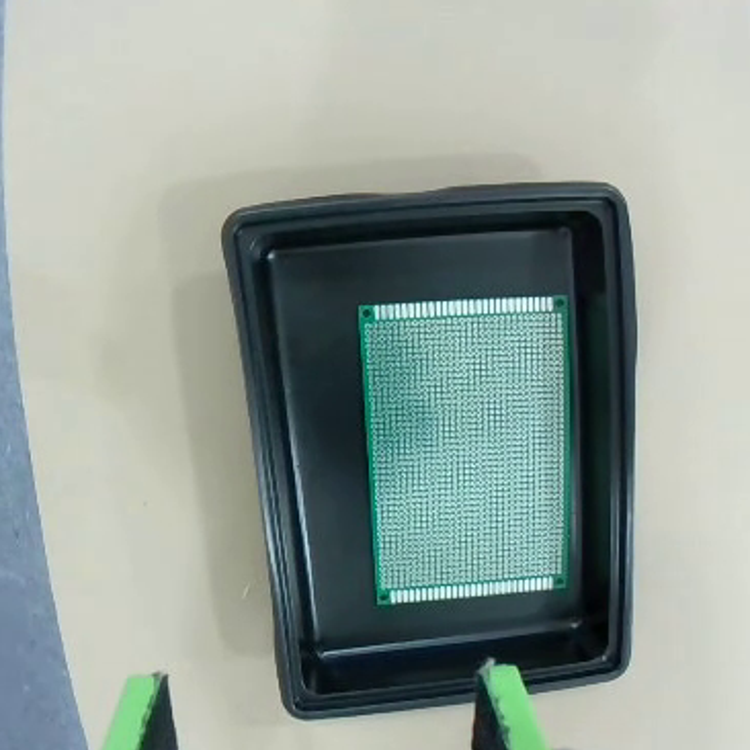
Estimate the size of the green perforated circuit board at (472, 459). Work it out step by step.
Physical span: about 11.9 cm
Edge pixels: (462, 299), (481, 595)
Span in the image = sqrt((481 - 462)^2 + (595 - 299)^2) = 297 px
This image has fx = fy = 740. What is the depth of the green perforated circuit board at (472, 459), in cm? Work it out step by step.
Depth = focal length * physical span / span in the image = 740 * 11.9 / 297 = 29.6 cm
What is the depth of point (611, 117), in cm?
24.9
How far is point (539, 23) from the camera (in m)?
0.239
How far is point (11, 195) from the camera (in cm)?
25.6
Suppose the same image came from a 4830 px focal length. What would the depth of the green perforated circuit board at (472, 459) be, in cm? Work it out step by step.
Depth = focal length * physical span / span in the image = 4830 * 11.9 / 297 = 193.5 cm
